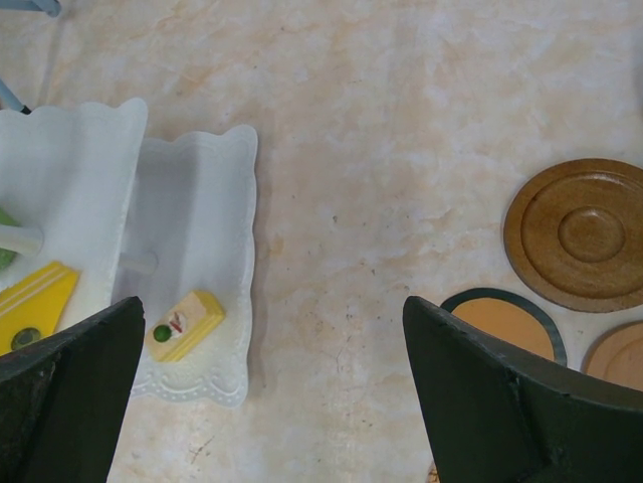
<question>How big is the sideways gap from the hand to the small yellow cake seen at 194,317, and which way? (Unit: metres)</question>
<answer>Left: 0.070 meters</answer>
<question>In the direction the gripper is pointing, how far off is the coaster seen at 596,226? (Unit: metres)</question>
<answer>Approx. 0.125 meters</answer>
<question>how far forward must the claw go to be level with the small yellow cake seen at 194,317
(Unit: metres)</question>
<answer>Approx. 0.106 meters</answer>
<question>What's the lateral misalignment of the coaster seen at 596,226 relative to the jaws? (Unit: metres)</question>
<answer>Right: 0.225 meters</answer>
